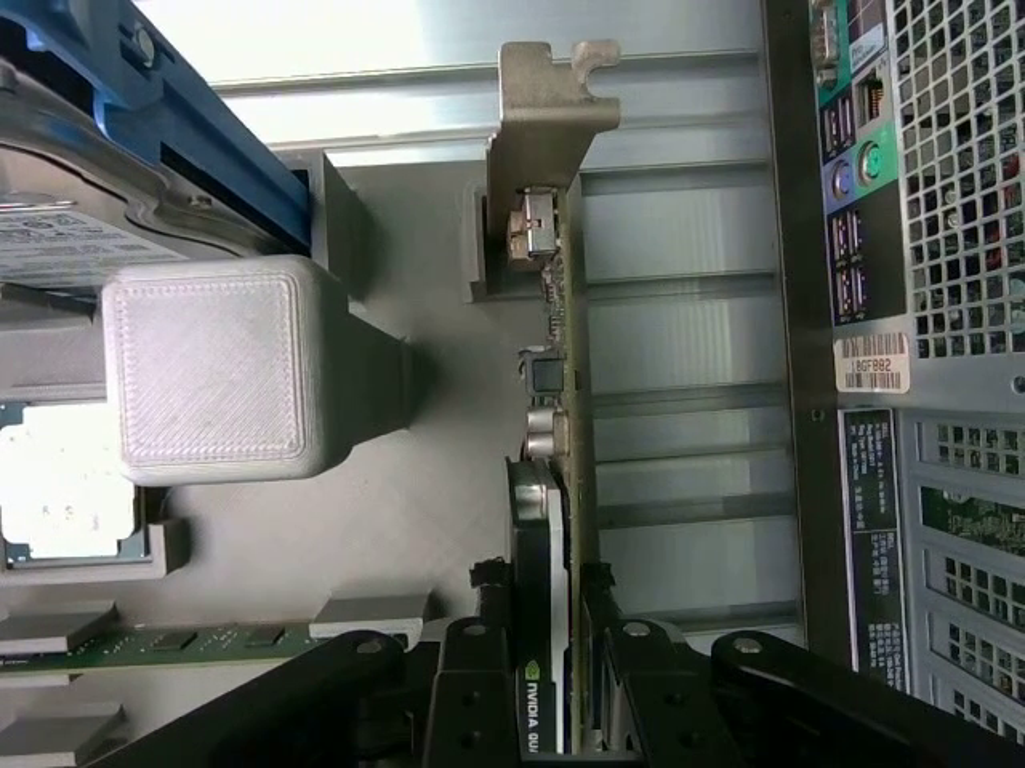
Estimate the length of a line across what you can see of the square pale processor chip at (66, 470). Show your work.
Actual size ~ 4.8 cm
Opposite edges: (64, 406), (69, 555)
Size in the image = sqrt((69 - 64)**2 + (555 - 406)**2) = 149 px
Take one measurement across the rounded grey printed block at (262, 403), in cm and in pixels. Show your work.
Actual size ~ 2.8 cm
Opposite edges: (252, 259), (268, 481)
Size in the image = sqrt((268 - 252)**2 + (481 - 259)**2) = 223 px
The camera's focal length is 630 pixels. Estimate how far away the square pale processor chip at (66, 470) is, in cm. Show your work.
Distance = focal length * actual size / size in the image = 630 * 4.8 / 149 = 20.3 cm
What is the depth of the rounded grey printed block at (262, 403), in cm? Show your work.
Distance = focal length * actual size / size in the image = 630 * 2.8 / 223 = 7.9 cm
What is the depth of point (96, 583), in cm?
21.5
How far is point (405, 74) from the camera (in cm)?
22.3
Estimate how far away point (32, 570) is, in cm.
20.2
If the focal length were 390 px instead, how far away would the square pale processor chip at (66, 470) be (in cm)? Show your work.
Distance = focal length * actual size / size in the image = 390 * 4.8 / 149 = 12.6 cm
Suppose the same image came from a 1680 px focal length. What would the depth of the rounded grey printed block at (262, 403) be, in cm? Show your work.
Distance = focal length * actual size / size in the image = 1680 * 2.8 / 223 = 21.1 cm
